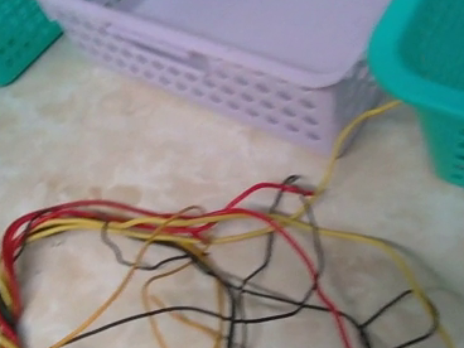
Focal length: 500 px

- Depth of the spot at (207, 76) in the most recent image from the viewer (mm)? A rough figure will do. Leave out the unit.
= 297
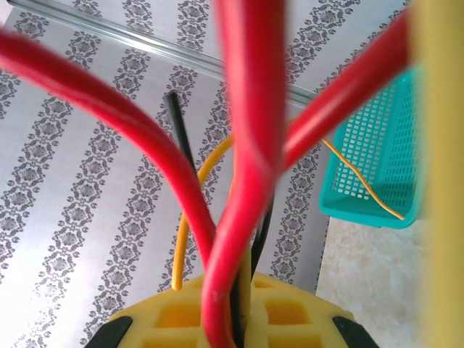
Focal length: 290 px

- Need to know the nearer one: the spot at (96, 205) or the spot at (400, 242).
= spot at (400, 242)
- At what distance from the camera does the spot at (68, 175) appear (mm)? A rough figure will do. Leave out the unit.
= 690
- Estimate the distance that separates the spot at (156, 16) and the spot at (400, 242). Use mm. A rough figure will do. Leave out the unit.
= 717
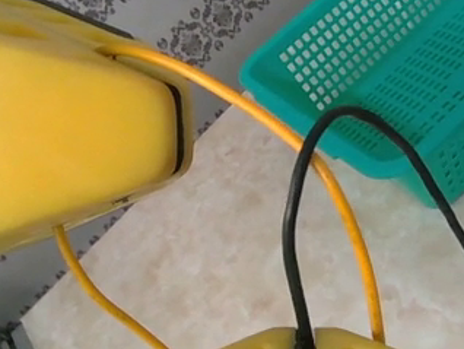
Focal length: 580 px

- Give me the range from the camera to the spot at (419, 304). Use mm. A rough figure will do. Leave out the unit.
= 421
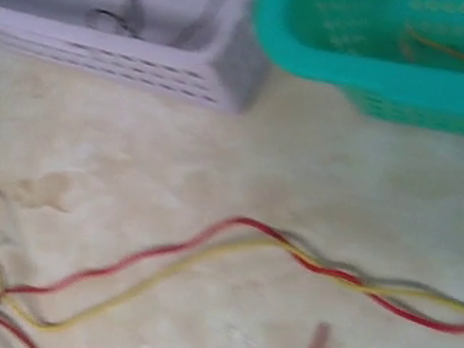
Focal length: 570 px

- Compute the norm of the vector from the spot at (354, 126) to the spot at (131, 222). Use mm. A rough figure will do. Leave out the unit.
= 142
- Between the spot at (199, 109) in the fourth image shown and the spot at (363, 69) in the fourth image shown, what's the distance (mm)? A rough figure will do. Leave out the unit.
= 151
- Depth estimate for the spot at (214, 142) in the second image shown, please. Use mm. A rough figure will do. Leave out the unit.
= 780
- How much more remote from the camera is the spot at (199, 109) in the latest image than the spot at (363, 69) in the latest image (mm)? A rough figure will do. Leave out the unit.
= 133
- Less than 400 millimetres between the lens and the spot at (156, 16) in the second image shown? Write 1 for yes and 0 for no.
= 0
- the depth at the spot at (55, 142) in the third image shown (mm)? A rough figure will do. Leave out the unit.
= 86
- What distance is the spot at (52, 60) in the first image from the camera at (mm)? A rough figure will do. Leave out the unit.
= 432
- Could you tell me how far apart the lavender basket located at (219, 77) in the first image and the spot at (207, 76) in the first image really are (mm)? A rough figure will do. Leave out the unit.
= 12
